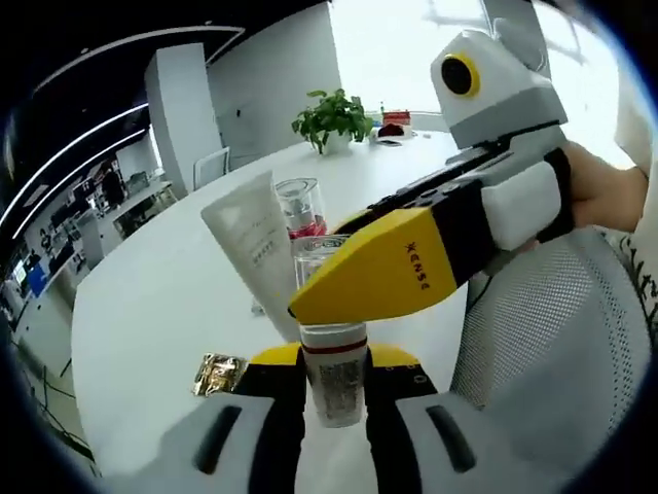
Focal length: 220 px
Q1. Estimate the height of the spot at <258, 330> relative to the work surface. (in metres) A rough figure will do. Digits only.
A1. 0.00

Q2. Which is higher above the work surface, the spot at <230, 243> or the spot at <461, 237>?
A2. spot at <461, 237>

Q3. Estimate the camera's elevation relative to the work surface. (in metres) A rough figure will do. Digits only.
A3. 0.22

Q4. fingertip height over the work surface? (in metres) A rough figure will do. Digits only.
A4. 0.11

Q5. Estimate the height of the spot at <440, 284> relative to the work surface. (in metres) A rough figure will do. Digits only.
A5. 0.18

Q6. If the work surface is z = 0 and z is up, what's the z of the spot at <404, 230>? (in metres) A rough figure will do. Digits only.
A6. 0.19

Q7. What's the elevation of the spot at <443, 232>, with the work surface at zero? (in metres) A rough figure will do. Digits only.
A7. 0.19

